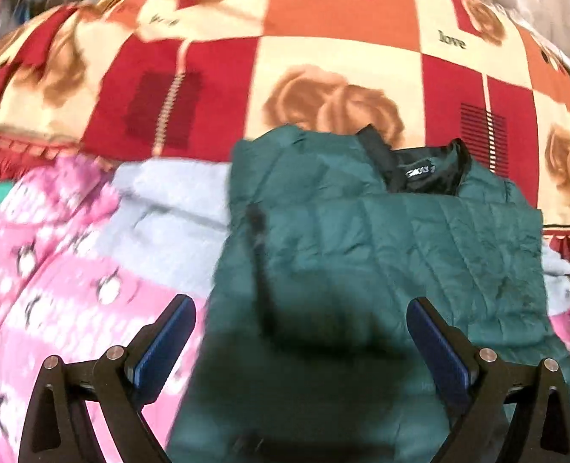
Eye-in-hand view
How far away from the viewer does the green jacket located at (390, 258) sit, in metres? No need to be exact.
0.22 metres
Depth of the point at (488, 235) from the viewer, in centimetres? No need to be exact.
26 centimetres
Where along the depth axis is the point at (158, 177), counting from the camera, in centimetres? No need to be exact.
32 centimetres
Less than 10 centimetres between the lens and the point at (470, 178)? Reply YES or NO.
NO
